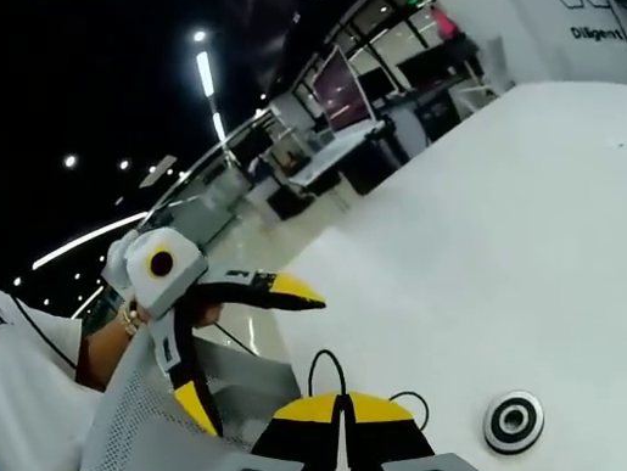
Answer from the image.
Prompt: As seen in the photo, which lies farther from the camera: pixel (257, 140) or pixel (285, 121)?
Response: Pixel (285, 121)

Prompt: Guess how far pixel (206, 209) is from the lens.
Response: 4.70 metres

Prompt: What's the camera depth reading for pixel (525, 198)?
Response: 0.25 metres

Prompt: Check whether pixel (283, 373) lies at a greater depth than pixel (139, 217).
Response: No

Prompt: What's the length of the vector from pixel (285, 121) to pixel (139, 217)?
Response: 3.44 metres

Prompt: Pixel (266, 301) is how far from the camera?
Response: 0.21 metres

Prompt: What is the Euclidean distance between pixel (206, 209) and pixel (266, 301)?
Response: 4.96 metres

